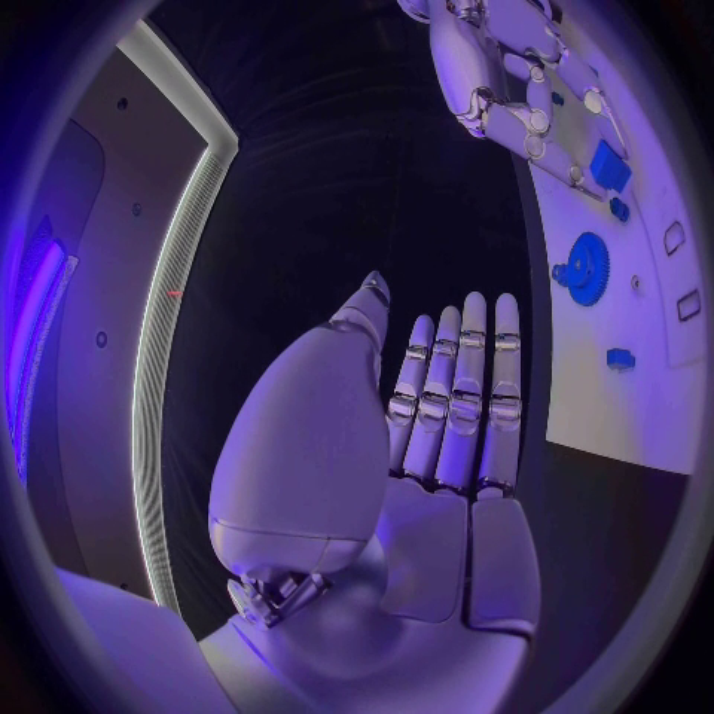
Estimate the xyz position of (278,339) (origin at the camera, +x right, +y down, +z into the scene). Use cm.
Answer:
(-32.3, -5.9, 77.7)

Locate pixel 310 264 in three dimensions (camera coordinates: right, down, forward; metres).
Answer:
(-0.205, -0.312, 0.795)

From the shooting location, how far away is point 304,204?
2.824 feet

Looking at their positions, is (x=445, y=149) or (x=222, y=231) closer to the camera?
(x=445, y=149)

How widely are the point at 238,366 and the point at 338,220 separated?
669 mm

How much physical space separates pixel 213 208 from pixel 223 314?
777 mm

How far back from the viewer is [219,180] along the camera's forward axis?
1041 millimetres

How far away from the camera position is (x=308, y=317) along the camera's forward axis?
2.489 feet

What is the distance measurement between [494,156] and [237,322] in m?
1.299

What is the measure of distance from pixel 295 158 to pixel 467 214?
0.989 metres

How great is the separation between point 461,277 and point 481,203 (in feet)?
1.049

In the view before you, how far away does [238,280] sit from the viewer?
883 millimetres

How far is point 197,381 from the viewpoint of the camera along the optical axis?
0.866m

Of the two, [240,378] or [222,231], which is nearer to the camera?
[240,378]

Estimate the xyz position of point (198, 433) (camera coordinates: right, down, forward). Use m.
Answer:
(-0.825, 0.308, 0.824)

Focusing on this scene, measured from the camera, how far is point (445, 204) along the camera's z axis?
2.288 feet

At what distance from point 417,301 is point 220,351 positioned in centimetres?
89.0

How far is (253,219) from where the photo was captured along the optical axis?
93.2 cm

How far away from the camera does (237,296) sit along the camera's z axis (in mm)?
868

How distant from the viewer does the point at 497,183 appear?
1.912 ft

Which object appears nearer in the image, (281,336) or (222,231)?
(281,336)
